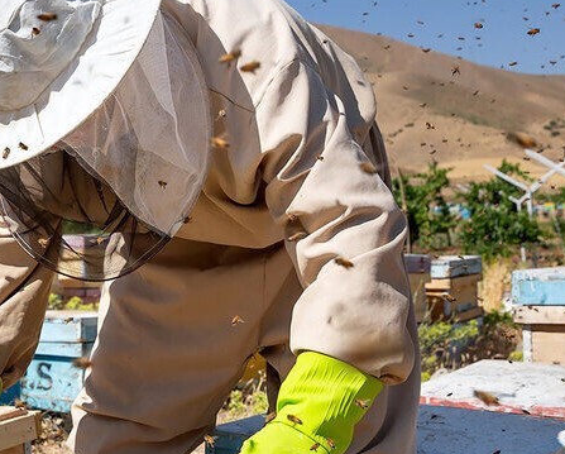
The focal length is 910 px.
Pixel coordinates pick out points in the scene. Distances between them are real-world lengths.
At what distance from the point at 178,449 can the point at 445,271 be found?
21.4 feet

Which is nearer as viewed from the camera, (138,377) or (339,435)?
(339,435)

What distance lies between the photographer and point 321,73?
8.30 ft

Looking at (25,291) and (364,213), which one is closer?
(364,213)

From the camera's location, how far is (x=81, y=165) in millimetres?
2348

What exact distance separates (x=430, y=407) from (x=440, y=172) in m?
19.8

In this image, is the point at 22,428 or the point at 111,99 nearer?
the point at 111,99

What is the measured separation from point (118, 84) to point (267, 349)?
1.24m

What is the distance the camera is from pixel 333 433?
7.08 ft

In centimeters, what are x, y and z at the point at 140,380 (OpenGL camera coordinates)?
(-48, -52, -306)

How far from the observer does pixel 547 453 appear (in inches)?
120

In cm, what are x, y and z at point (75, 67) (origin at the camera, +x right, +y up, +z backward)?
(-49, 37, -211)

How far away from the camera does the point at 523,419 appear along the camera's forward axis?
11.8ft

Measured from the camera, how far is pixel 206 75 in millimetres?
2393

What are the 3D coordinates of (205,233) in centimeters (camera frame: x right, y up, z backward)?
(-23, -2, -270)

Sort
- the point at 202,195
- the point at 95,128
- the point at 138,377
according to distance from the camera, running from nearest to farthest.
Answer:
the point at 95,128, the point at 202,195, the point at 138,377

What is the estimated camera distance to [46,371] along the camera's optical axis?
242 inches

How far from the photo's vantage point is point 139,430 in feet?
10.1

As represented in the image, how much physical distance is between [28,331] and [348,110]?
121 centimetres

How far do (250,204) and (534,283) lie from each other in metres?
3.03

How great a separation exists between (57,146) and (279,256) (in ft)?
3.13

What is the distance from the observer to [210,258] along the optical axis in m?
2.93

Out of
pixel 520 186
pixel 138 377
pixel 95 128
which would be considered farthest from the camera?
pixel 520 186
